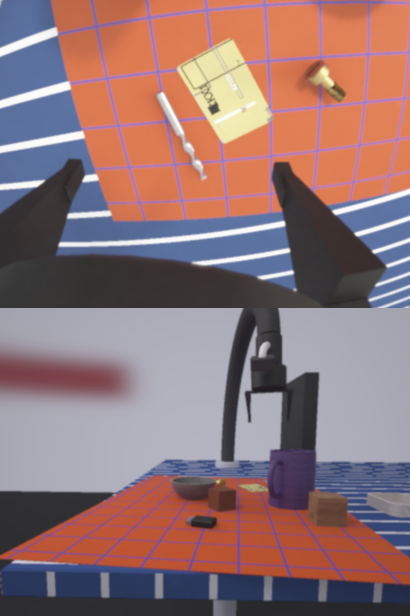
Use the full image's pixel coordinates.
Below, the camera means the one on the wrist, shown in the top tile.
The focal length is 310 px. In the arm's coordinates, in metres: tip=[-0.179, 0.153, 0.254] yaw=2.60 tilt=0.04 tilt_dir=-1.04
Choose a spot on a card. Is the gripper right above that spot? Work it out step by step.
Card: at (225, 91)
Spot straight below the gripper: (195, 65)
Gap right in the picture: about 0.026 m
Gap up in the picture: about -0.023 m
Picture right, in the arm's axes = (cos(yaw), sin(yaw)) = (cos(2.60), sin(2.60)) = (-0.857, 0.516)
Picture up, in the arm's axes = (-sin(yaw), cos(yaw)) = (-0.516, -0.857)
Move = gap right * picture right + gap up * picture up = 0.026 * (-0.857, 0.516) + (-0.023) * (-0.516, -0.857) = (-0.010, 0.033) m
Goal = tip + move = (-0.179, 0.153) + (-0.010, 0.033) = (-0.189, 0.186) m
Distance to move = sqrt((-0.010)^2 + 0.033^2) = 0.034 m
Lined up (within 0.02 m)? 0.034 >= 0.02, so no
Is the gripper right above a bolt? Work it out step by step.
Bolt: at (322, 77)
Spot straight below the gripper: (195, 65)
Gap right in the picture: about 0.104 m
Gap up in the picture: about 0.000 m
Picture right, in the arm's axes = (cos(yaw), sin(yaw)) = (cos(2.60), sin(2.60)) = (-0.857, 0.516)
Picture up, in the arm's axes = (-sin(yaw), cos(yaw)) = (-0.516, -0.857)
Move = gap right * picture right + gap up * picture up = 0.104 * (-0.857, 0.516) + 0.000 * (-0.516, -0.857) = (-0.089, 0.054) m
Goal = tip + move = (-0.179, 0.153) + (-0.089, 0.054) = (-0.268, 0.207) m
Distance to move = sqrt((-0.089)^2 + 0.054^2) = 0.104 m
Lined up (within 0.02 m)? 0.104 >= 0.02, so no
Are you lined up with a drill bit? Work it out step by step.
Drill bit: at (179, 130)
Spot straight below the gripper: (195, 65)
Gap right in the picture: about -0.015 m
Gap up in the picture: about -0.059 m
Picture right, in the arm's axes = (cos(yaw), sin(yaw)) = (cos(2.60), sin(2.60)) = (-0.857, 0.516)
Picture up, in the arm's axes = (-sin(yaw), cos(yaw)) = (-0.516, -0.857)
Move = gap right * picture right + gap up * picture up = -0.015 * (-0.857, 0.516) + (-0.059) * (-0.516, -0.857) = (0.043, 0.043) m
Goal = tip + move = (-0.179, 0.153) + (0.043, 0.043) = (-0.136, 0.196) m
Distance to move = sqrt(0.043^2 + 0.043^2) = 0.061 m
Lined up (within 0.02 m)? 0.061 >= 0.02, so no
